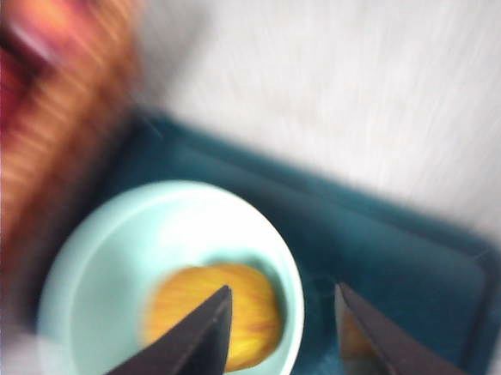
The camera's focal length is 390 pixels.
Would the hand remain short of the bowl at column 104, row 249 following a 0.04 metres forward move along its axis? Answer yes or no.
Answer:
Yes.
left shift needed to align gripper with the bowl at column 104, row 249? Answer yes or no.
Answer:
Yes.
